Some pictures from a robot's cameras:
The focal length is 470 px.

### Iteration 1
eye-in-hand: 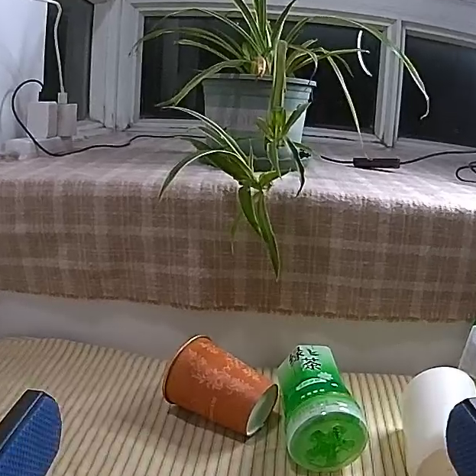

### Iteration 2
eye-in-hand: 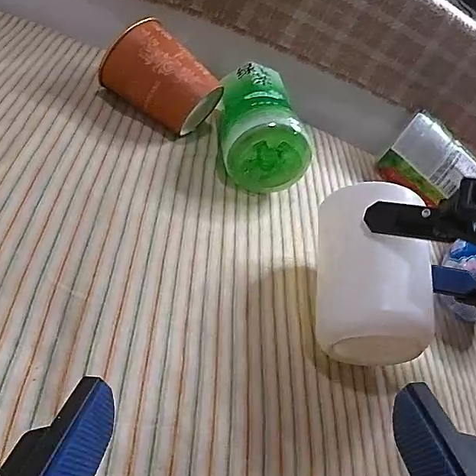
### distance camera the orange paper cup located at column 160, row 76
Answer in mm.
331 millimeters

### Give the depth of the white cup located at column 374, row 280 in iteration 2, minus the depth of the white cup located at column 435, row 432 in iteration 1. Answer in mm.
-68 millimeters

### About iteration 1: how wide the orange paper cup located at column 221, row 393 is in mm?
62 millimeters

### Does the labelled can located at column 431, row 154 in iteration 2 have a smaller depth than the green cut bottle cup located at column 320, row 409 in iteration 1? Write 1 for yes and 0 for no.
0

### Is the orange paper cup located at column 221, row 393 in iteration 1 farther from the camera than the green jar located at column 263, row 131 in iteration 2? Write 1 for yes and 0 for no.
1

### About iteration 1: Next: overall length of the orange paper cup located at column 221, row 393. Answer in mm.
98 millimeters

